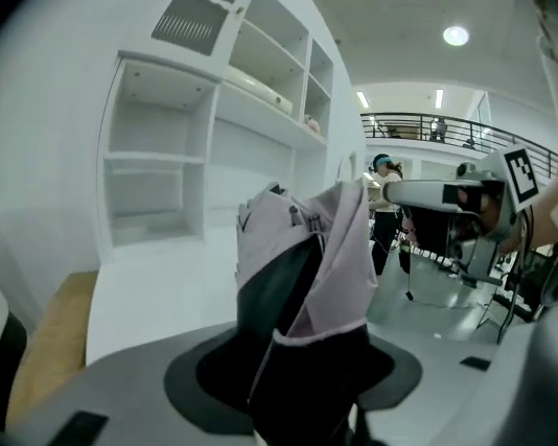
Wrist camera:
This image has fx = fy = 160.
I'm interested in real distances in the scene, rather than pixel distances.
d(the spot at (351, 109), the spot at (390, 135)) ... 10.2 feet
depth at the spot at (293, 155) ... 3.4 feet
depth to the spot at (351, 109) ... 5.3 feet
